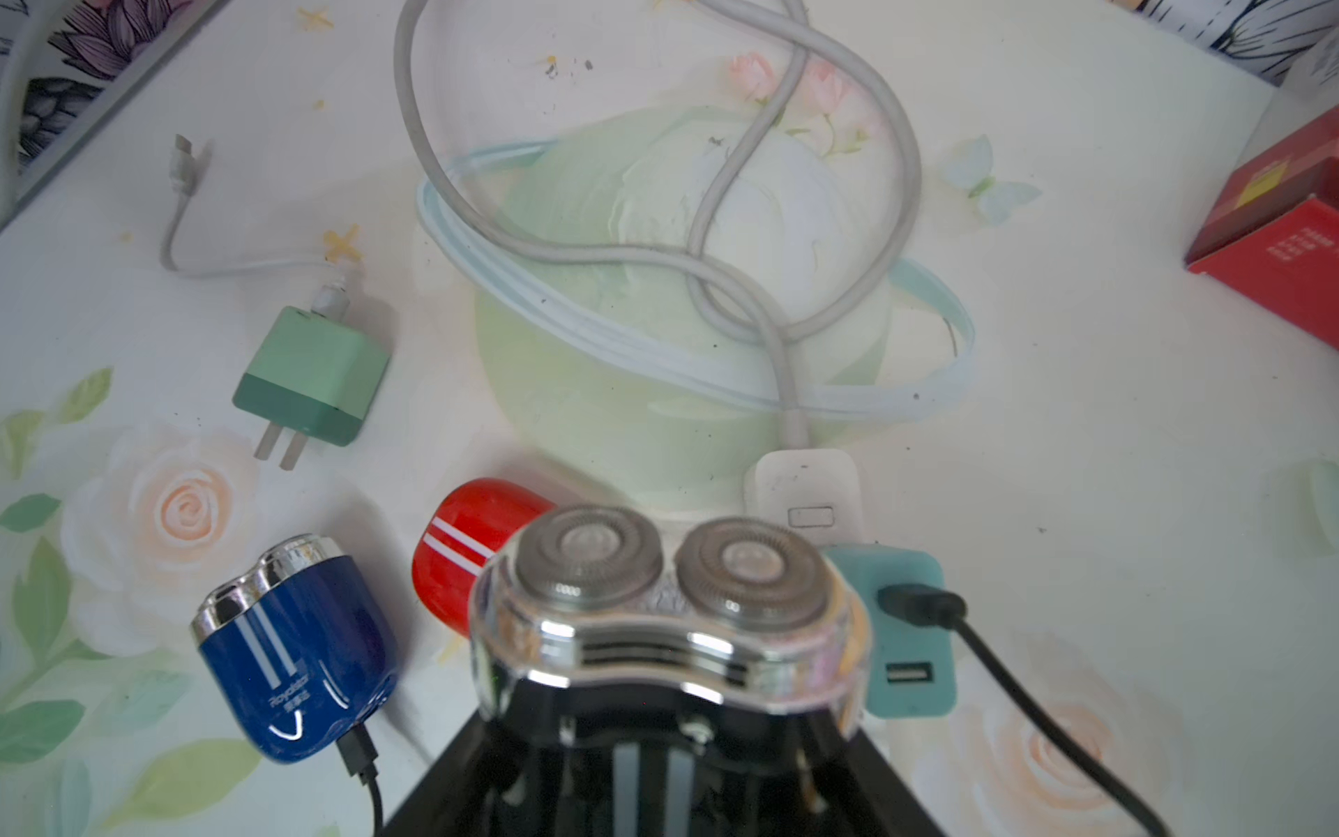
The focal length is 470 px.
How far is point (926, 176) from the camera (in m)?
0.23
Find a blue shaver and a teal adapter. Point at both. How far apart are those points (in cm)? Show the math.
Blue shaver: at (296, 653), depth ≈ 16.8 cm
Teal adapter: at (905, 639), depth ≈ 12.7 cm
Difference in the image plane ≈ 19.8 cm
Depth difference = 16.8 - 12.7 = 4.1 cm
Total distance = sqrt(difference in the image plane^2 + depth difference^2) = sqrt(19.8^2 + 4.1^2) = 20.2 cm
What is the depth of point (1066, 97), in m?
0.24
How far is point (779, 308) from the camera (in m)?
0.22
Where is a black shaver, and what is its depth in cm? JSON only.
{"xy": [666, 602], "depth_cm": 6.1}
